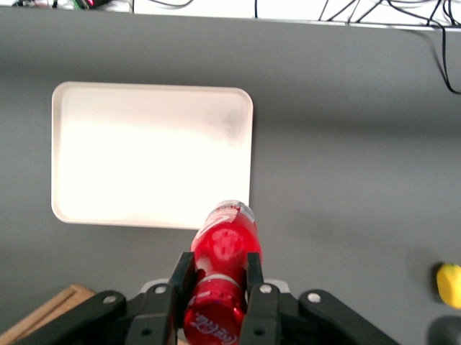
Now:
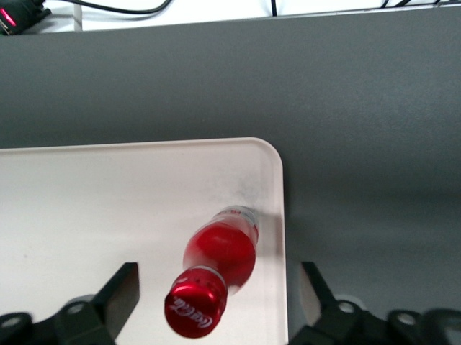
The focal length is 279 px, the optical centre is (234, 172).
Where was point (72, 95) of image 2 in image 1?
[126, 53]
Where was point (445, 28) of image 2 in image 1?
[349, 37]
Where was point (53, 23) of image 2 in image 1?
[115, 4]
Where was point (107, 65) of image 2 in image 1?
[151, 36]
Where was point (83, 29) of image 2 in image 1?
[135, 11]
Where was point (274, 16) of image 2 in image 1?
[256, 18]
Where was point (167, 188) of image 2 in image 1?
[184, 116]
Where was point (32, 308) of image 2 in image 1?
[93, 185]
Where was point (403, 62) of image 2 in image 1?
[325, 54]
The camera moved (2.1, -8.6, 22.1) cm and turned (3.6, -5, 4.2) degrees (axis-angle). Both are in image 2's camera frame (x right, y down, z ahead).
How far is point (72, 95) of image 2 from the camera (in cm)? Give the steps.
In image 1: (126, 53)
Lens distortion: small
Without the rotation = (126, 53) rotated by (-3.6, 5, -4.2) degrees = (148, 83)
Parallax in x = 148 - 72 = 76 px
Pixels from centre = 148 - 234 = -86 px
Depth = (focal length * move right - pixels from centre * move ahead) / parallax = (279 * 2.1 - (-86) * 22.1) / 76 = (585.9 - (-1900.6)) / 76 = 2486.5 / 76 = 32.7 cm
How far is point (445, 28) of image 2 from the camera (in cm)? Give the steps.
In image 1: (349, 37)
Lens distortion: small
Without the rotation = (349, 37) rotated by (-3.6, 5, -4.2) degrees = (365, 44)
Parallax in x = 365 - 445 = -80 px
Pixels from centre = 365 - 234 = 131 px
Depth = (focal length * move right - pixels from centre * move ahead) / parallax = (279 * 2.1 - 131 * 22.1) / (-80) = (585.9 - 2895.1) / (-80) = -2309.2 / (-80) = 28.9 cm
